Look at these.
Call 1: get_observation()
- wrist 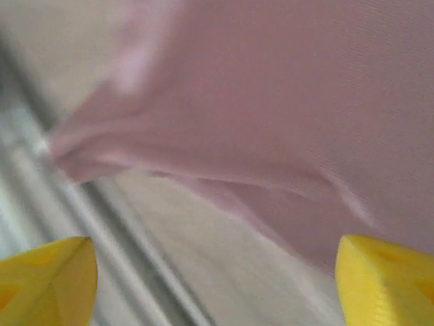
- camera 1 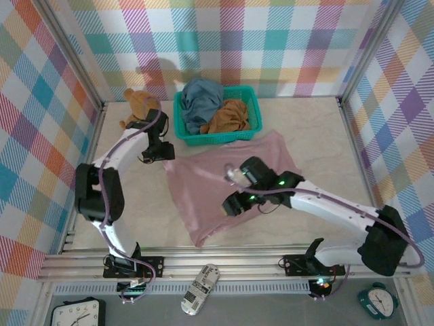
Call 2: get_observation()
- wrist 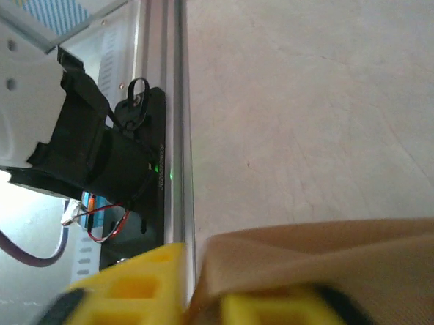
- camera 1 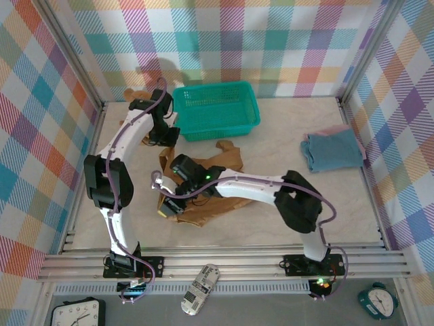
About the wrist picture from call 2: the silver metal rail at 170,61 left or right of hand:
left
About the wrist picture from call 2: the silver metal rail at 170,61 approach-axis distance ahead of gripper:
28.4 cm
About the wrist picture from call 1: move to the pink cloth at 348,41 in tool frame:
right 7.0 cm / up 0.9 cm / forward 13.5 cm
